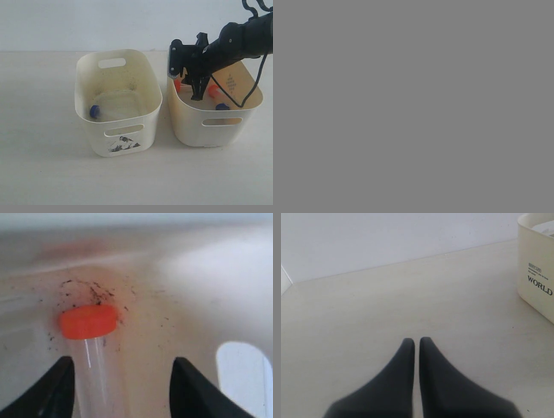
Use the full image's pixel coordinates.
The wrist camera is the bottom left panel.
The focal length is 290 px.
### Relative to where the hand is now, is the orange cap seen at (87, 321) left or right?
Left.

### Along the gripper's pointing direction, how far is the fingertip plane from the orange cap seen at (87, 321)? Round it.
2 inches.

